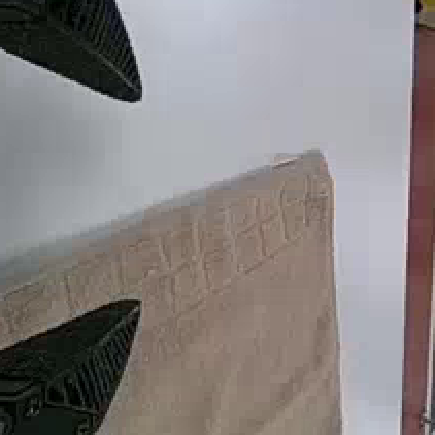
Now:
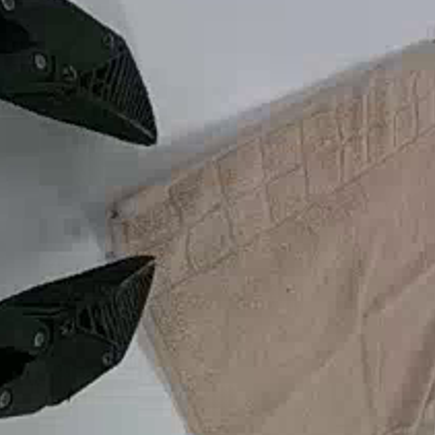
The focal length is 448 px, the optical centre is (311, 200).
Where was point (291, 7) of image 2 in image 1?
[107, 136]
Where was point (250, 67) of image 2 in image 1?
[57, 194]
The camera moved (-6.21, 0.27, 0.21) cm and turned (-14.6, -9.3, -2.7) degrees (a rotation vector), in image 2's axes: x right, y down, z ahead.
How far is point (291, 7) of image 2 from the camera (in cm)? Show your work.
Match in image 1: (107, 136)
Lens distortion: small
Without the rotation = (107, 136) rotated by (14.6, 9.3, 2.7) degrees = (184, 12)
Shift in x = 184 - 291 = -107 px
Pixels from centre = 184 - 311 = -127 px
Depth = (focal length · move right - pixels from centre · move ahead) / shift = (448 · (-6.21) - (-127) · 0.21) / (-107) = (-2782.08 - (-26.67)) / (-107) = -2755.41 / (-107) = 25.8 cm
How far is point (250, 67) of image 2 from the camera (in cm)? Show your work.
Match in image 1: (57, 194)
Lens distortion: small
Without the rotation = (57, 194) rotated by (14.6, 9.3, 2.7) degrees = (142, 71)
Shift in x = 142 - 250 = -108 px
Pixels from centre = 142 - 311 = -169 px
Depth = (focal length · move right - pixels from centre · move ahead) / shift = (448 · (-6.21) - (-169) · 0.21) / (-108) = (-2782.08 - (-35.49)) / (-108) = -2746.59 / (-108) = 25.4 cm
